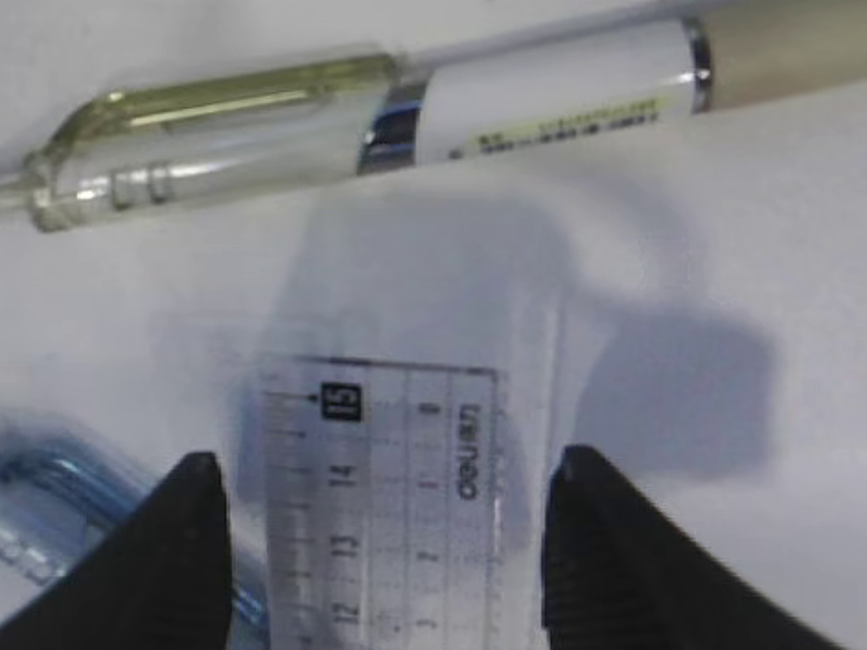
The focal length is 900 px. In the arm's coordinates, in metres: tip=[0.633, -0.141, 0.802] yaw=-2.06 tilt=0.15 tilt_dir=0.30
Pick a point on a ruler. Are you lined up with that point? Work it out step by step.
Ruler: at (380, 450)
Where the gripper would land: (379, 474)
Error right in the picture ≈ 0.001 m
Error up in the picture ≈ 0.009 m
Picture right, in the arm's axes = (cos(yaw), sin(yaw)) = (cos(-2.06), sin(-2.06)) = (-0.470, -0.883)
Picture up, in the arm's axes = (-sin(yaw), cos(yaw)) = (0.883, -0.470)
Move = error right · picture right + error up · picture up = 0.001 · (-0.470, -0.883) + 0.009 · (0.883, -0.470) = (0.007, -0.005) m
Target = tip + move = (0.633, -0.141) + (0.007, -0.005) = (0.640, -0.146) m
Length of the move = √(0.007² + (-0.005)²) = 0.009 m
Lined up (within 0.02 m)? 0.009 < 0.02, so yes
